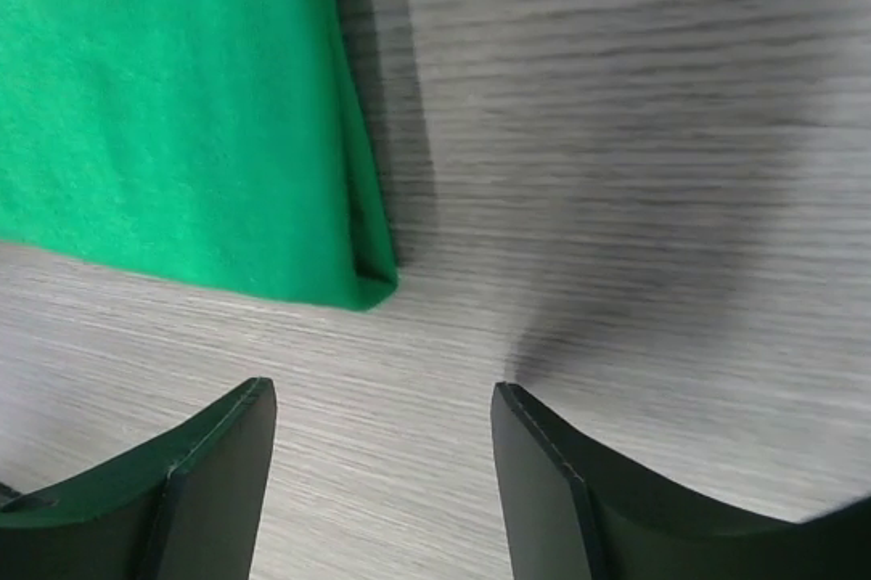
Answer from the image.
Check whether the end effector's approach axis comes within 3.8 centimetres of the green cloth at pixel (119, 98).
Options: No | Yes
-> No
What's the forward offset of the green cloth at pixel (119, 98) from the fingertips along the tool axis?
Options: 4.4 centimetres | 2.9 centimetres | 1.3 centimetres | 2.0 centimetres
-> 4.4 centimetres
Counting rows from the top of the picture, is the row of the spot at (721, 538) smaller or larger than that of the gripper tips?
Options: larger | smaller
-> larger
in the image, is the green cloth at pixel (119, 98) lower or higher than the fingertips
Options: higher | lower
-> higher
